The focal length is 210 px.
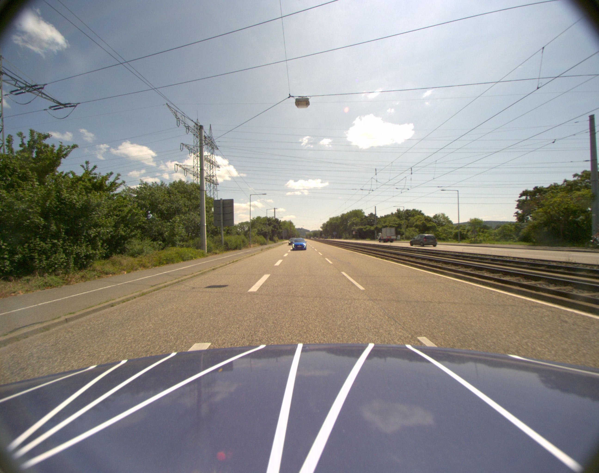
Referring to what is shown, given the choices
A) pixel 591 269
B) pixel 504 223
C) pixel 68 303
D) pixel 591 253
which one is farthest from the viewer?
pixel 504 223

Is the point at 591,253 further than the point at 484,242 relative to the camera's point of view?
No

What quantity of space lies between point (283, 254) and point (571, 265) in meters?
17.5

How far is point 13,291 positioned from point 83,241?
102 inches

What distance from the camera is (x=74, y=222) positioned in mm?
7584

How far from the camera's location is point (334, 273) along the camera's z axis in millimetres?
9283

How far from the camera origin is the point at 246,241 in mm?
30630

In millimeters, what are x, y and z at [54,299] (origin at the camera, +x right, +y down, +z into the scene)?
(-6889, 1706, 5894)

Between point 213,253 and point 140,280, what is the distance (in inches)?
433

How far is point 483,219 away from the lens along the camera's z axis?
3021cm

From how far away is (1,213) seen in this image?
20.7 ft

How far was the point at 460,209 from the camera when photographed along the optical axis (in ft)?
110

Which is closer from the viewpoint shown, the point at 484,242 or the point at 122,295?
the point at 122,295

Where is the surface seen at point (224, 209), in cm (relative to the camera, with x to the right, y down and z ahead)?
(-851, -323, 2348)

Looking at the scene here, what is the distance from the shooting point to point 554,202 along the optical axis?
65.6 feet

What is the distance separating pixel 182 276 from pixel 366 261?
32.4 ft

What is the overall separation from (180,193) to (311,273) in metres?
25.2

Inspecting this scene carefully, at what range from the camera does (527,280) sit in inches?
277

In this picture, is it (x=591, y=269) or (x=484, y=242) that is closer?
(x=591, y=269)

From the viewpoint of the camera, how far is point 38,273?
6652 mm

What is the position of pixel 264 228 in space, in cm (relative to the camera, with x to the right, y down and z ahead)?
(-883, -235, 5066)

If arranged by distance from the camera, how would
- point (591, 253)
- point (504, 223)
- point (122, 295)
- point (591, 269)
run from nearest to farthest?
point (122, 295) < point (591, 269) < point (591, 253) < point (504, 223)

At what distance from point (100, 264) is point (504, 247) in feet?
111
